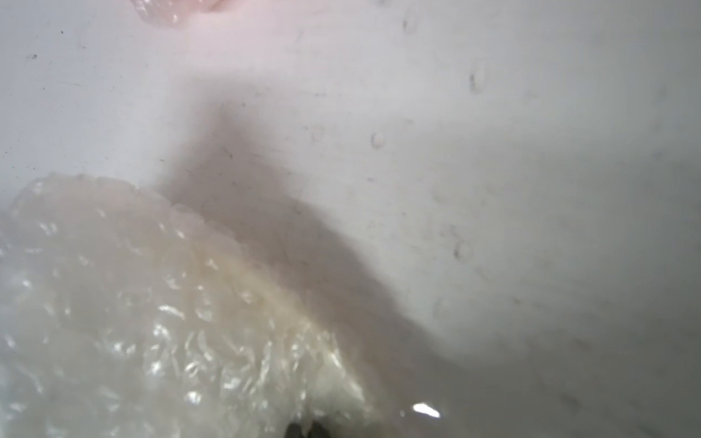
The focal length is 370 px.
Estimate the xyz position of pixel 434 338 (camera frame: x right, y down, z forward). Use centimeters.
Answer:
(1.8, 2.6, 8.7)

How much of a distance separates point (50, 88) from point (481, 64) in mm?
190

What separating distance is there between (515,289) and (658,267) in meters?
0.022

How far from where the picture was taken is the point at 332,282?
3.80 inches

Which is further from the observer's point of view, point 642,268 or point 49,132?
point 49,132

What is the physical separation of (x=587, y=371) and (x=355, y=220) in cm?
5.4

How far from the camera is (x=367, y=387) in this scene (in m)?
0.094

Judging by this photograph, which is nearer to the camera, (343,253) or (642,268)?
(642,268)

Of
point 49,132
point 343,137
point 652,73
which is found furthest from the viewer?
point 49,132

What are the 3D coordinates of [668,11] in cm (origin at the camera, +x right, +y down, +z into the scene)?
(5.2, -3.2, 7.1)

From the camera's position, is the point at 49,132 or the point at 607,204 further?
the point at 49,132

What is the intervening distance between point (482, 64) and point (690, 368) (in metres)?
0.062

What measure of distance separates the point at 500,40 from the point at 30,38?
22.2 cm

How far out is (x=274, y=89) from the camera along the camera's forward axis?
0.103m

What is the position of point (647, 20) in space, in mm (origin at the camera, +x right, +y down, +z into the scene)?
(50, -32, 72)

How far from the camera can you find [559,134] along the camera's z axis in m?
0.077

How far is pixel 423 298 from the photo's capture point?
0.287ft

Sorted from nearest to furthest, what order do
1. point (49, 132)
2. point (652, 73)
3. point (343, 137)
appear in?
point (652, 73), point (343, 137), point (49, 132)

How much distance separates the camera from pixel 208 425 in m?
0.091

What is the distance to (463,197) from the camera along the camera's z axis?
83mm

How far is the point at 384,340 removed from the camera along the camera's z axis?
9.2cm

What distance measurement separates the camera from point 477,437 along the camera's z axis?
0.275ft

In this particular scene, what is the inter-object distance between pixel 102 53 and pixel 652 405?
0.193 meters
